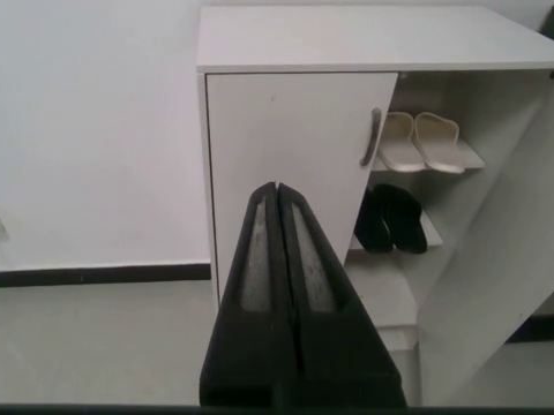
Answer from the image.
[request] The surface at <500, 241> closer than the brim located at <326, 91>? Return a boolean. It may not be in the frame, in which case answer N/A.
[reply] N/A
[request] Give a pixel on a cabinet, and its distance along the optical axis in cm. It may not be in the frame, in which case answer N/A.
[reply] <281, 137>, 52.2 cm
